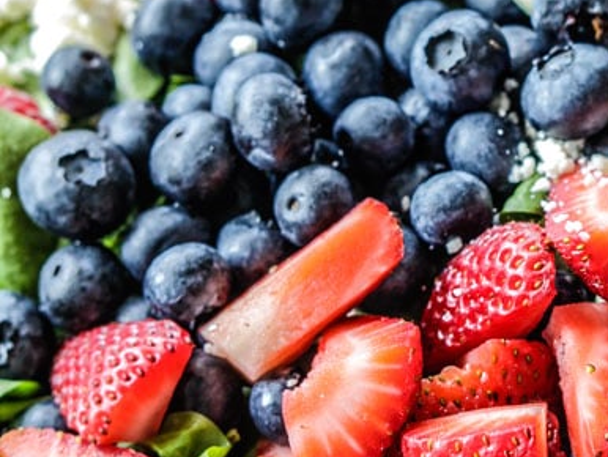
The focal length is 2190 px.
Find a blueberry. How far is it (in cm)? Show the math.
Location: (76, 185)
Opposite edges: (21, 167), (133, 202)
Apparent size = √((133 - 21)² + (202 - 167)²) = 117 px
Physical size ≈ 1.6 cm
Distance = focal length × physical size / apparent size = 2190 × 1.6 / 117 = 29.9 cm
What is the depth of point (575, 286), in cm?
28.5
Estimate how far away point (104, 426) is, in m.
0.28
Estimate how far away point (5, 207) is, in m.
0.30
